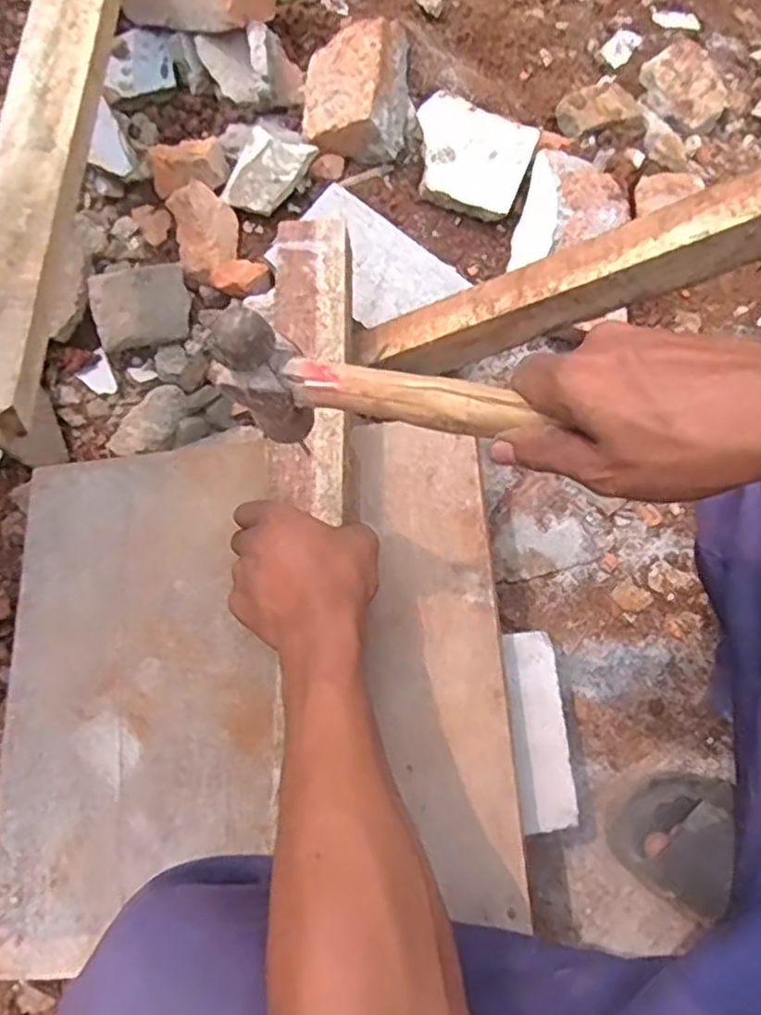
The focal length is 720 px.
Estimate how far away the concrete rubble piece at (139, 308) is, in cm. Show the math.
Edge pixels: (92, 318), (191, 298)
Real size ~ 10.4 cm
Size in pixels = sqrt((191 - 92)**2 + (318 - 298)**2) = 101 px
Depth = focal length * real size / size in pixels = 720 * 10.4 / 101 = 74.1 cm
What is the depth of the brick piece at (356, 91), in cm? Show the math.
Edge pixels: (363, 19), (363, 164)
Real size ~ 15.6 cm
Size in pixels = 164 - 19 = 145 px
Depth = focal length * real size / size in pixels = 720 * 15.6 / 145 = 77.5 cm
